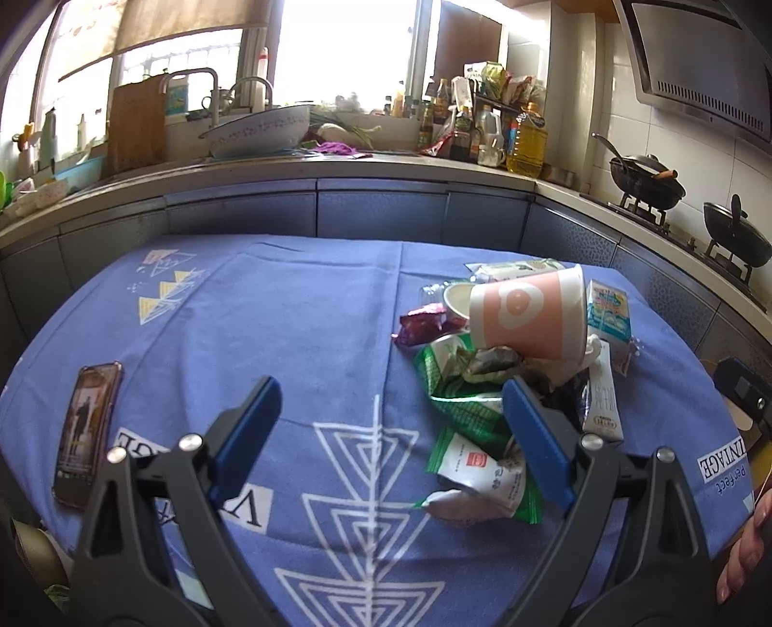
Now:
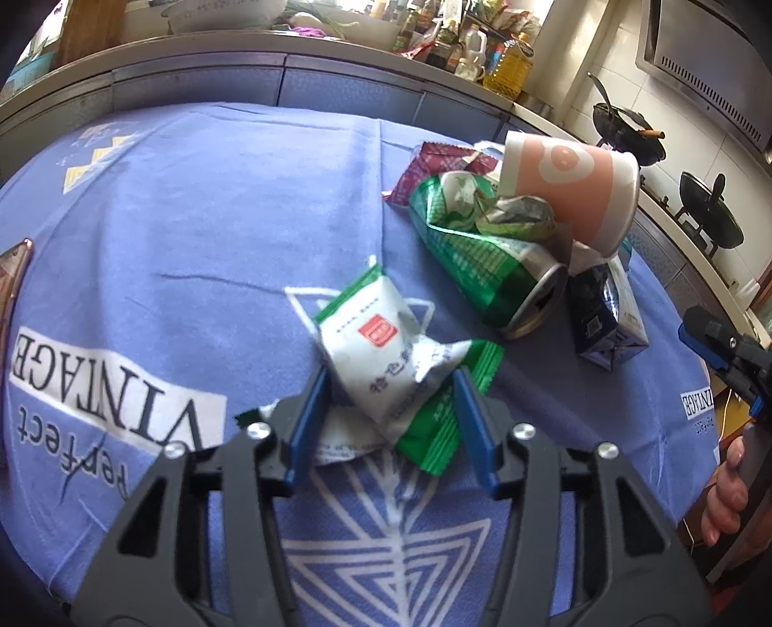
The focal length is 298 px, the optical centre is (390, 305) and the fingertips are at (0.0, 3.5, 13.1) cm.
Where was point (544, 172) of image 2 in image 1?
[503, 322]
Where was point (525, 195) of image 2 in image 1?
[495, 346]
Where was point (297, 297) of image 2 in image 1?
[321, 430]
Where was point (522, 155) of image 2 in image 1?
[483, 310]
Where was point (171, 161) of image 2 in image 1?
[227, 309]
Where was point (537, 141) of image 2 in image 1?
[495, 291]
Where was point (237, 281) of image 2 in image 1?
[281, 417]
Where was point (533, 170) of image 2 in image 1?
[494, 322]
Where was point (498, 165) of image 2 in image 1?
[467, 323]
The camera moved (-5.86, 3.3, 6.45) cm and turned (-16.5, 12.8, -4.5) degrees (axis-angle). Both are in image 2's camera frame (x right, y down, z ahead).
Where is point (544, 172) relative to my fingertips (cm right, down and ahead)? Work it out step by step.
In image 1: (503, 322)
Lens distortion: too large to triangulate
Depth by eye: about 13.9 cm
Right of the camera: about 8.6 cm
Down from the camera: about -7.4 cm
From the fingertips = (right, down, depth) - fingertips = (8.6, -7.4, 13.9) - (0.0, 3.5, 13.1) = (8.6, -10.9, 0.8) cm
Between the fingers? no
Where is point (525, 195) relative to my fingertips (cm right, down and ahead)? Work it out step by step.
In image 1: (495, 346)
Lens distortion: too large to triangulate
Depth by eye: about 15.0 cm
Right of the camera: about 7.7 cm
Down from the camera: about -6.3 cm
From the fingertips = (right, down, depth) - fingertips = (7.7, -6.3, 15.0) - (0.0, 3.5, 13.1) = (7.7, -9.8, 1.9) cm
Between the fingers? no
